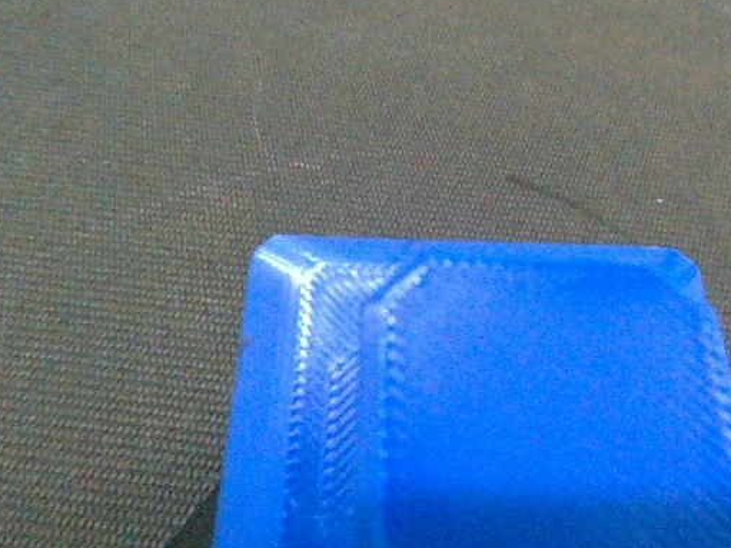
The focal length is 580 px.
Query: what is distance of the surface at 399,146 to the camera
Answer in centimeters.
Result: 17.3 centimeters
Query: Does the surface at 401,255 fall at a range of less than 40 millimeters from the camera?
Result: No
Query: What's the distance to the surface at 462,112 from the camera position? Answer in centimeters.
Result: 18.3 centimeters
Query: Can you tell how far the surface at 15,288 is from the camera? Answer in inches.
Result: 5.5 inches
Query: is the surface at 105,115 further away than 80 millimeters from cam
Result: Yes
